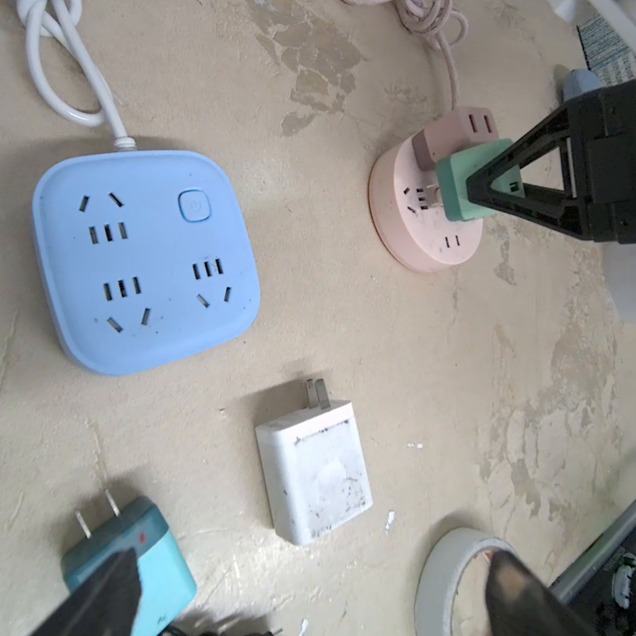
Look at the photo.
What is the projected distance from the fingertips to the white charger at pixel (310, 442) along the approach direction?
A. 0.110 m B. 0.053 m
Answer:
A. 0.110 m
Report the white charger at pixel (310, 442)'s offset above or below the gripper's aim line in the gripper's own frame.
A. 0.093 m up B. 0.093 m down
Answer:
B. 0.093 m down
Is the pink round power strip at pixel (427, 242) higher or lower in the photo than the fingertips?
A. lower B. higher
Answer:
B. higher
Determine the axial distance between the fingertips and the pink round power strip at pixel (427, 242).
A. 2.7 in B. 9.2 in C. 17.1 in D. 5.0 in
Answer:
B. 9.2 in
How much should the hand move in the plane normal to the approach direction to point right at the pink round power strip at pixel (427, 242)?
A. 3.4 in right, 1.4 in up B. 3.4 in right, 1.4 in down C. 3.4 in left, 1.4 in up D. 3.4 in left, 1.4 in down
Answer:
B. 3.4 in right, 1.4 in down
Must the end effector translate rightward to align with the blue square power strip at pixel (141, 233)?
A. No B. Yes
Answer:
A. No
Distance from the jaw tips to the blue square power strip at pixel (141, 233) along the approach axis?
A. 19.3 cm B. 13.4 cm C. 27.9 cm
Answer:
B. 13.4 cm
